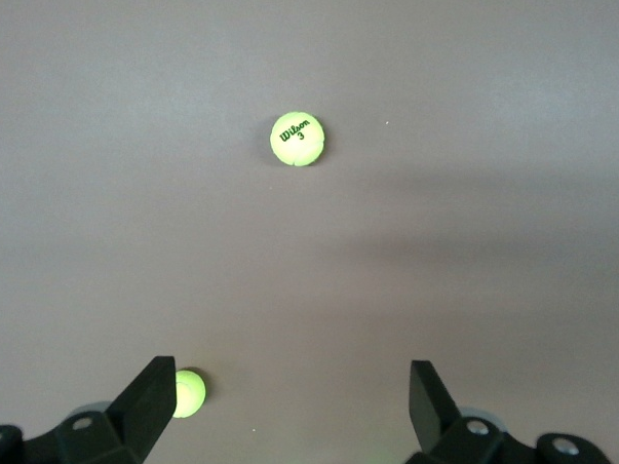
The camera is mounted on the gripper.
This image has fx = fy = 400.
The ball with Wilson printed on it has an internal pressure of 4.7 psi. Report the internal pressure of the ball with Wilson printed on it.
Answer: The internal pressure of the ball with Wilson printed on it is 4.7 psi.
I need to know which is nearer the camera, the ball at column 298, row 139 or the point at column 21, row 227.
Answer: the ball at column 298, row 139
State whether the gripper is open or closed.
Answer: Open
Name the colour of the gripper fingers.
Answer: Black
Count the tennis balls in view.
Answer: Two
